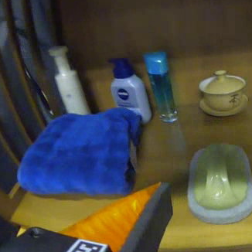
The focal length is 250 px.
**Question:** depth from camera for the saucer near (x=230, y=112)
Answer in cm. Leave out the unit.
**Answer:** 40.7

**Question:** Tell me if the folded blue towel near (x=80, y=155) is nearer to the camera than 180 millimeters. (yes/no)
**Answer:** No.

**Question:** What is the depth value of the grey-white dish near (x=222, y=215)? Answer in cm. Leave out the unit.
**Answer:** 22.5

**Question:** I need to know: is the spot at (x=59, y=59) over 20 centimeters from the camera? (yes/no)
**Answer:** Yes.

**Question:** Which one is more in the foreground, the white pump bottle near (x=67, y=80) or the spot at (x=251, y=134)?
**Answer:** spot at (x=251, y=134)

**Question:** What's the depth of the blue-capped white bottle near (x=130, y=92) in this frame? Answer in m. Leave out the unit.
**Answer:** 0.460

